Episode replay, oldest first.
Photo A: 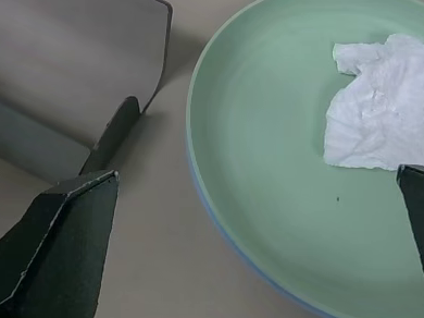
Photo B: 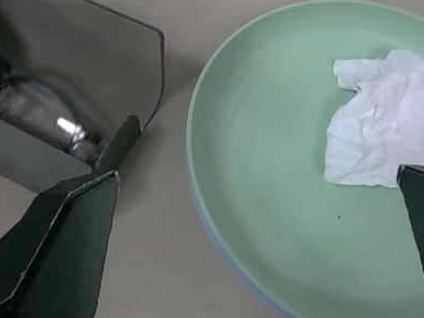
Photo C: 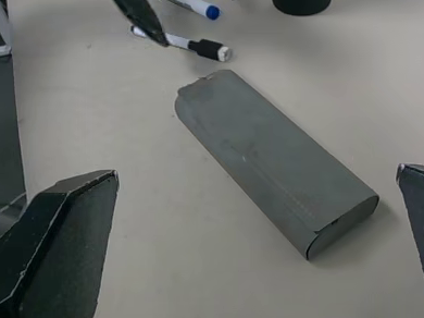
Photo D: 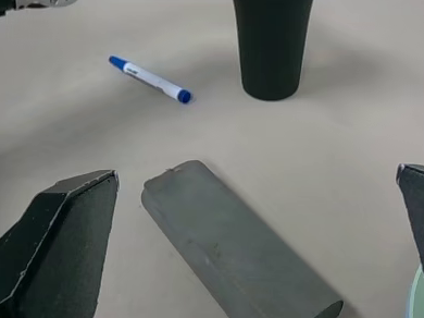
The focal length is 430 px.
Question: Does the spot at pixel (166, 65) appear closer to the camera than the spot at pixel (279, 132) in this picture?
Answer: No.

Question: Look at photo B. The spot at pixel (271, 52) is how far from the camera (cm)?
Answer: 24.8

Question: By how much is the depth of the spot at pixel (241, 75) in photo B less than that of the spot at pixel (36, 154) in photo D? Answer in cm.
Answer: 13.7

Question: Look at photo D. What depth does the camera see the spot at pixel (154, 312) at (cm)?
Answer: 26.1

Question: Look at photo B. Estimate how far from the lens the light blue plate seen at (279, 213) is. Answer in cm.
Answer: 21.4

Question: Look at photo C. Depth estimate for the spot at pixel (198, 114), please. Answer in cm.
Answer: 30.5

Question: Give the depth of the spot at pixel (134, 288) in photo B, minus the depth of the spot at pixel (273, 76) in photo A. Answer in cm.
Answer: -5.0

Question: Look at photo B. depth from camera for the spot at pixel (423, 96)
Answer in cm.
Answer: 23.5

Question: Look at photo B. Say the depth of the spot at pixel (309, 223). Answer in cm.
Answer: 21.3

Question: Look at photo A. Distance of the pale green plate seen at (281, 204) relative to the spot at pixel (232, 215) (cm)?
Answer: 3.2

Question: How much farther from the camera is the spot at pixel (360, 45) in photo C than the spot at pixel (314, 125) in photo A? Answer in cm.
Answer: 12.3

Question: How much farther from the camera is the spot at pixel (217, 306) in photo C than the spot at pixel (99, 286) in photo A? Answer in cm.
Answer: 14.9

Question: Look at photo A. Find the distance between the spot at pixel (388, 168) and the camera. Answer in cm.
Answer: 22.2

